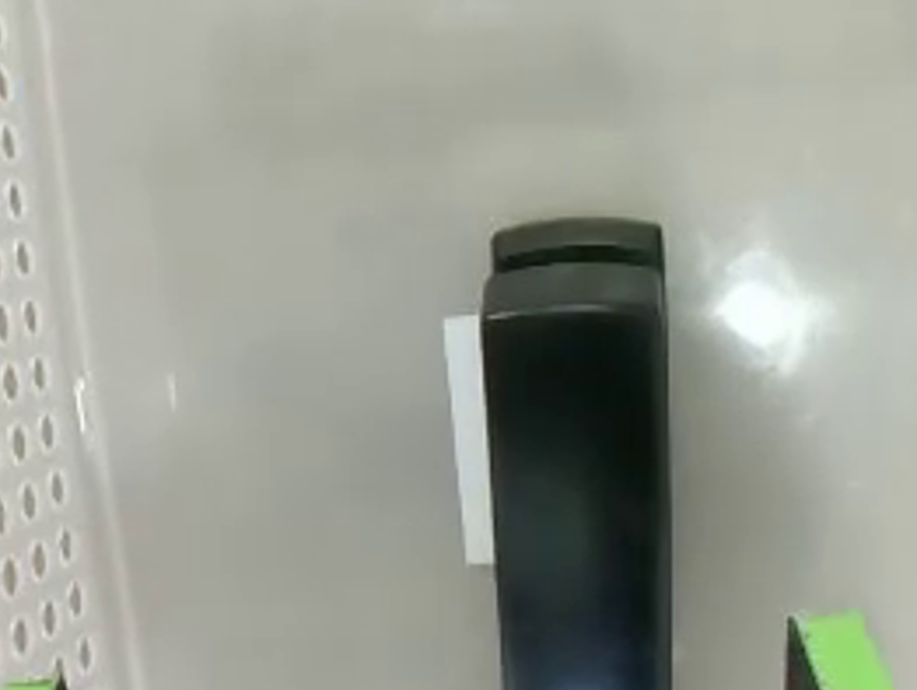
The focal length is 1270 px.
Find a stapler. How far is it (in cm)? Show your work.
Position in the image: (575, 551)
Endpoints: (490, 546), (669, 542)
Size in pixels = √((669 - 490)² + (546 - 542)²) = 179 px
Actual size ≈ 2.9 cm
Distance from the camera = focal length · actual size / size in pixels = 1270 · 2.9 / 179 = 20.6 cm
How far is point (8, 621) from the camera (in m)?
0.23
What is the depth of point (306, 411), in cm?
25.6
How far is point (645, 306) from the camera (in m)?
0.19
